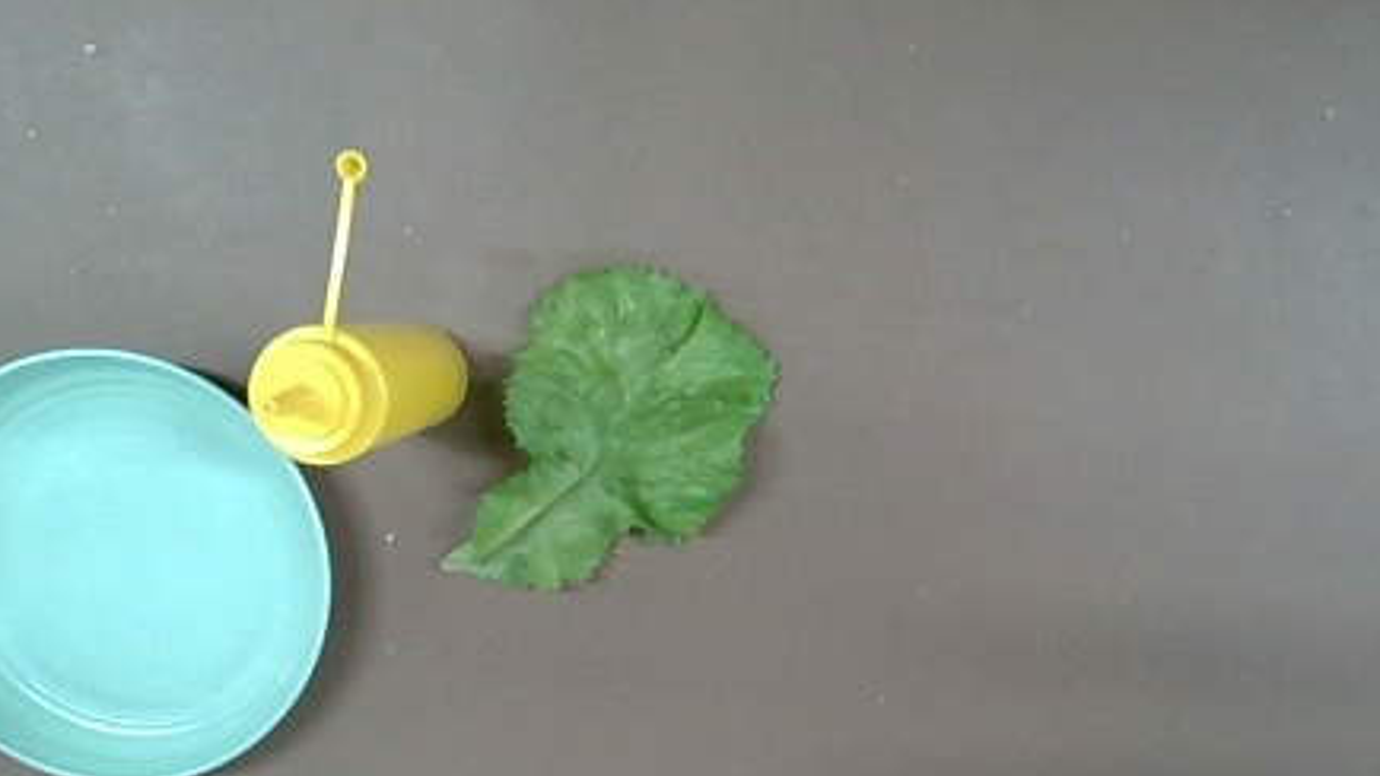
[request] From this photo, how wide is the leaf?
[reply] 10.6 cm.
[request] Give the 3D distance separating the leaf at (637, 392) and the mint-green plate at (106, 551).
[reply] 25.5 cm.
